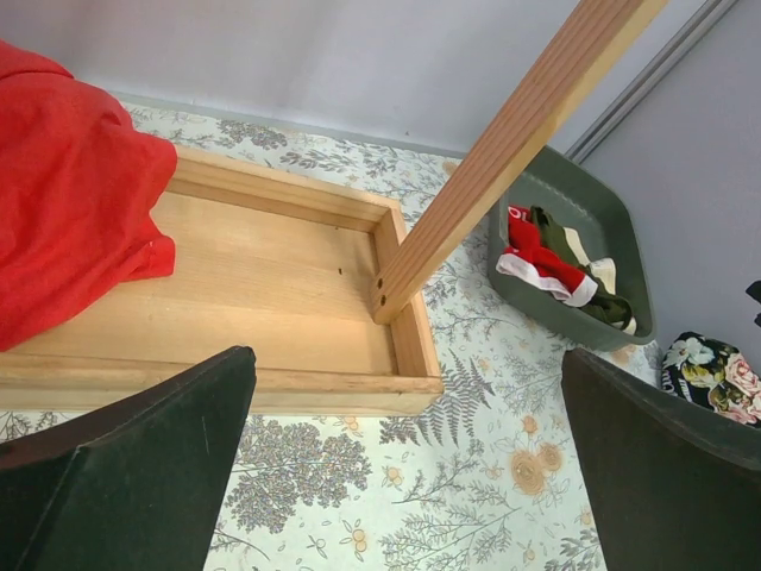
Pushing the wooden beam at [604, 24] leftward: does that bring it nearer the image centre? Answer: yes
If a wipe transition reveals the image starting from the left edge, is the gripper revealed after or before the wooden beam? Answer: before
To move the red cloth at [41, 177] to the centre of the picture, should it be slid right or left? Answer: right
